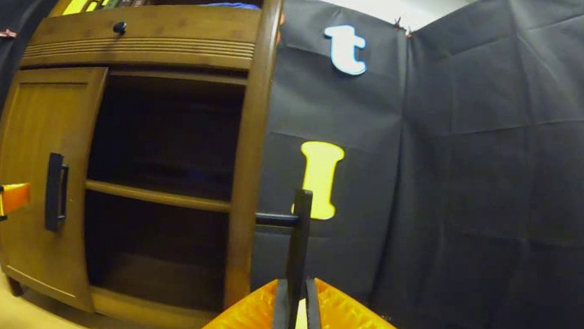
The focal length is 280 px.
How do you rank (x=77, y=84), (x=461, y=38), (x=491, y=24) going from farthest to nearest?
(x=461, y=38), (x=491, y=24), (x=77, y=84)

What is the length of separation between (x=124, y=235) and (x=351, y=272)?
2.968 ft

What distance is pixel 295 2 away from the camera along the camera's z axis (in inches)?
43.46

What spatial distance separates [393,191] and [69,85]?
1185 millimetres

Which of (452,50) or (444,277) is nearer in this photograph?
(444,277)

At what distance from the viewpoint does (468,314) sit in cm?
61.1

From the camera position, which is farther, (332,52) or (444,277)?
(332,52)

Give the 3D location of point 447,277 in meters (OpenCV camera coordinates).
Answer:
(0.529, 0.441, 0.754)

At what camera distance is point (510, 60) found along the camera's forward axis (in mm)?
609

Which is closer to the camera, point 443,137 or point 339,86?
point 443,137

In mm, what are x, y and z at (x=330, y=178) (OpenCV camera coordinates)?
(153, 64, 1077)

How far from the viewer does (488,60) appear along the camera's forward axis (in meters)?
0.704

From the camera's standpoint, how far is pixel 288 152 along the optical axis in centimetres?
104.5

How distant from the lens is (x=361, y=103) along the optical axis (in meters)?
1.113

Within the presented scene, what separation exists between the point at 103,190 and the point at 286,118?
77.6 centimetres

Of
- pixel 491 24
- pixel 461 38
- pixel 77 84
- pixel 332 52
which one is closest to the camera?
pixel 77 84

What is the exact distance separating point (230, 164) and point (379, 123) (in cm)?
70.4

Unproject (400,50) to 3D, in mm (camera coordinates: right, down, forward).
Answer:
(545, -638, 1184)

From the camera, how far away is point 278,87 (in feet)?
3.425

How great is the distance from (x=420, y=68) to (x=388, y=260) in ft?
3.231

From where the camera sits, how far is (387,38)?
1.178 metres

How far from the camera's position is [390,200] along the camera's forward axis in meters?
1.123

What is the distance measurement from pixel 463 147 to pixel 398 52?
67.7cm
